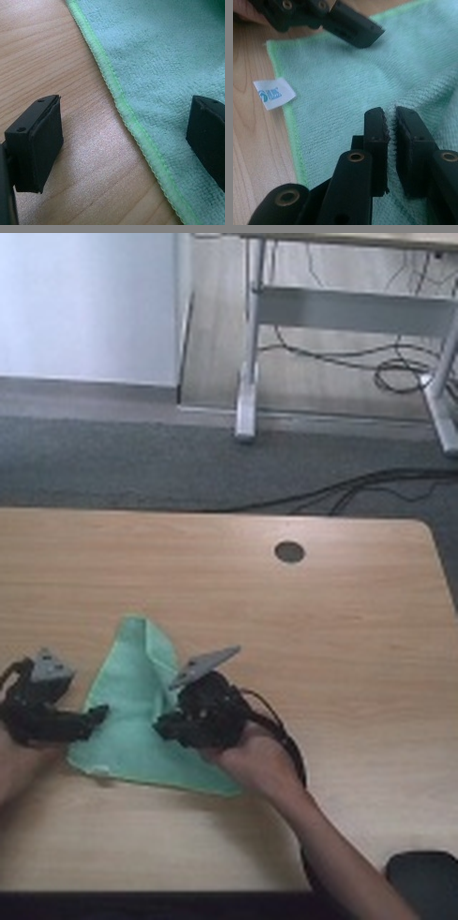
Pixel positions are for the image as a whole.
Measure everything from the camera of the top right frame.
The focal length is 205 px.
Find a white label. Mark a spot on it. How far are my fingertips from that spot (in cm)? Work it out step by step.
Where the fingertips would meet: at (387, 124), depth ≈ 11.2 cm
White label: at (274, 94), depth ≈ 15.5 cm
Forward = object depth − fingertip depth = 15.5 − 11.2 = 4.3 cm
Right of the fingertips ≈ -8.2 cm
Down from the fingertips ≈ -2.0 cm
Straight-line distance = √(forward² + right² + down²) = √(4.3² + (-8.2)² + (-2.0)²) = 9.5 cm
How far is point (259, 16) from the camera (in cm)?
15.1
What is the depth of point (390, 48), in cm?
16.2
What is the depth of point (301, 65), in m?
0.17
